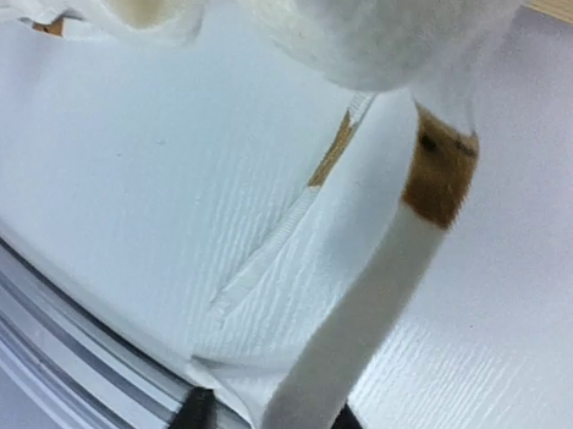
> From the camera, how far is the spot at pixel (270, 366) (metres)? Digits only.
0.183
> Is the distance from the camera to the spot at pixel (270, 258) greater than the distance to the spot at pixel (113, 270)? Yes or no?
No
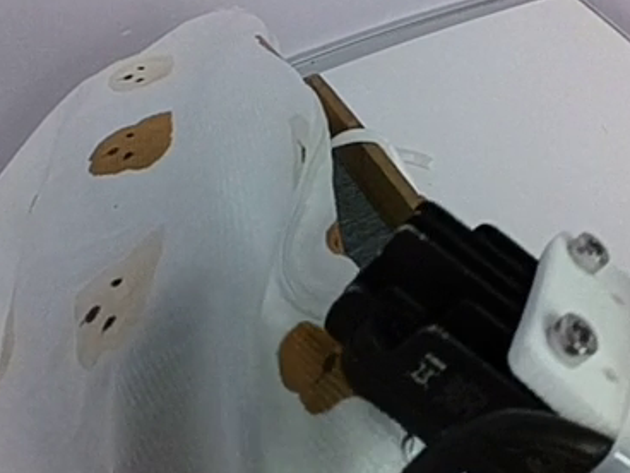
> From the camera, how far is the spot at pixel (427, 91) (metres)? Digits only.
0.551
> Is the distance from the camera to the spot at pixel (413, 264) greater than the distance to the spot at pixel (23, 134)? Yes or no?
No
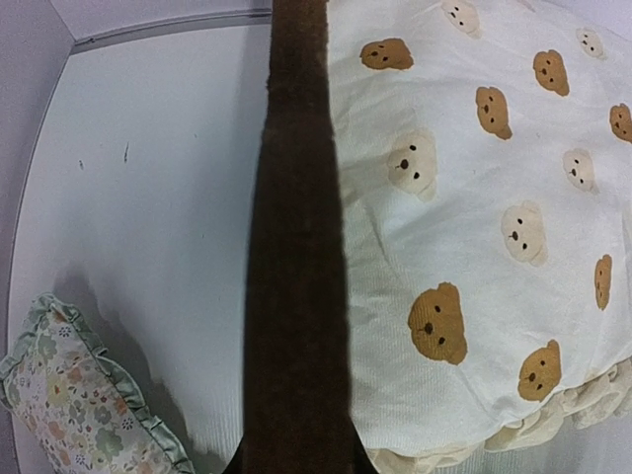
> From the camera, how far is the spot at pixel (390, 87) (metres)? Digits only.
0.182
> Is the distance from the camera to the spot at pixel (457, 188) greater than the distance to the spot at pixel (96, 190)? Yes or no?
No
